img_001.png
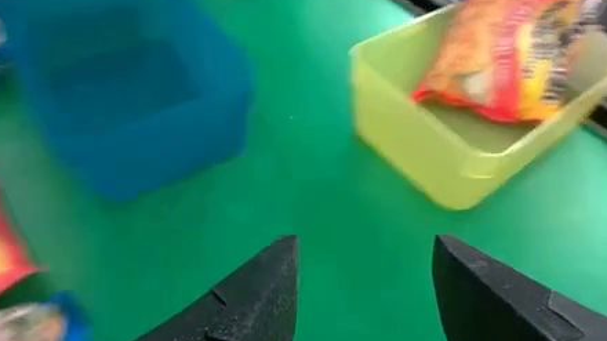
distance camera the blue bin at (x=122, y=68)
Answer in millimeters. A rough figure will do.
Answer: 392 millimeters
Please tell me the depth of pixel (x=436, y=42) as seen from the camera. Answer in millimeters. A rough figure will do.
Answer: 368 millimeters
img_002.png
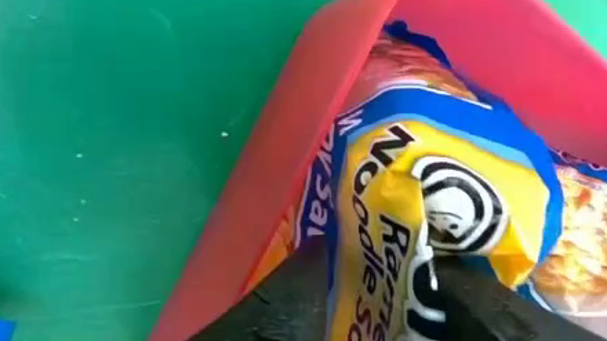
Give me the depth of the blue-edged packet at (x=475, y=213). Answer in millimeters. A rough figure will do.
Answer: 83 millimeters
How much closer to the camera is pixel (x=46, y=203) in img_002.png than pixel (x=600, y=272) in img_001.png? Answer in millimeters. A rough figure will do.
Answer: 127 millimeters
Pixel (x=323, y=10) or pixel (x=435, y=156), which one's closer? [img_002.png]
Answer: pixel (x=435, y=156)
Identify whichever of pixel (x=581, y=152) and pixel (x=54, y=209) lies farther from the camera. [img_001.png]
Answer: pixel (x=581, y=152)
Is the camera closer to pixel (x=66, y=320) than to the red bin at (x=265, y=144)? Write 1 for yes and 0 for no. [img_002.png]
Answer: 0
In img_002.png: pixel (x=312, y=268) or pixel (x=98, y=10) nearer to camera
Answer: pixel (x=312, y=268)
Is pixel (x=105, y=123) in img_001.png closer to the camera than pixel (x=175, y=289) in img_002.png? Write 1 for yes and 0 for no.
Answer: 0
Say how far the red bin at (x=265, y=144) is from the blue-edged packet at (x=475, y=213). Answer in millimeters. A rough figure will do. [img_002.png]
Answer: 71 millimeters
